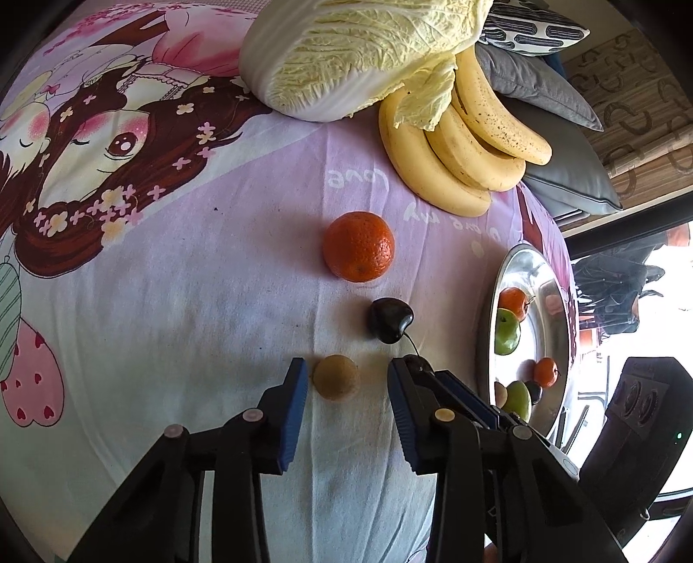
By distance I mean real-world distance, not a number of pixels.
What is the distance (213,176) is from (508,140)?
223 millimetres

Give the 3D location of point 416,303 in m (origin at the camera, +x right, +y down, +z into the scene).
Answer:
(0.050, 0.004, 0.180)

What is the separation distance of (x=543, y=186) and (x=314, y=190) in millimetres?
474

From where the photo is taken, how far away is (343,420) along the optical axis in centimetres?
13.9

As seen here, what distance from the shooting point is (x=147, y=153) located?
0.108 m

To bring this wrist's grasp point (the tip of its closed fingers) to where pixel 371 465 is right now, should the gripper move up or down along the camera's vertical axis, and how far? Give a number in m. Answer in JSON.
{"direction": "down", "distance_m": 0.068}

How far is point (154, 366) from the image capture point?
0.099m

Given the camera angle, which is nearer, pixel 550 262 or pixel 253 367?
pixel 253 367

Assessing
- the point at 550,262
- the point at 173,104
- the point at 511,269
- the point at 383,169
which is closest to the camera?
the point at 173,104

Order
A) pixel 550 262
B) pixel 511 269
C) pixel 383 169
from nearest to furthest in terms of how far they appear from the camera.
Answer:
pixel 383 169 < pixel 511 269 < pixel 550 262

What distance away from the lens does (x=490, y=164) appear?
0.176 m

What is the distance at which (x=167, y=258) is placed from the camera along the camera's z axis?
0.110 meters

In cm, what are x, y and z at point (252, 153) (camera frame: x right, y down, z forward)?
(-5.7, -8.9, 13.9)

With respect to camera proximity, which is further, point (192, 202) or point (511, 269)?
point (511, 269)

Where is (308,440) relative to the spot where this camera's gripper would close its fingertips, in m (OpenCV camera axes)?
(-0.020, 0.042, -0.003)

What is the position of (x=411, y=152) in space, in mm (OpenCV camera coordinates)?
(49, -107, 170)

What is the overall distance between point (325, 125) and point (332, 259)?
0.376 ft

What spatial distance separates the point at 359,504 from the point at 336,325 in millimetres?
117

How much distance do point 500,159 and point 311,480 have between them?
0.285 metres

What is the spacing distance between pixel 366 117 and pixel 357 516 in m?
0.304

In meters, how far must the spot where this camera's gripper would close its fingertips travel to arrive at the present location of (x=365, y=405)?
0.035

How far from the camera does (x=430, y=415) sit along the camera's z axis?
0.079 meters

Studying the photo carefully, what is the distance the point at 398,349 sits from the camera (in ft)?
0.546

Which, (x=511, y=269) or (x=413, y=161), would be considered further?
(x=511, y=269)

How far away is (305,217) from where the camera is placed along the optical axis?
5.84 inches

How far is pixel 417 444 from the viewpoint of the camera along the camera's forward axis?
0.224ft

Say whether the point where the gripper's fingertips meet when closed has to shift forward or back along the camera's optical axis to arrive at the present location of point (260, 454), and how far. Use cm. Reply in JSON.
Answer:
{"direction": "back", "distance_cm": 7.2}
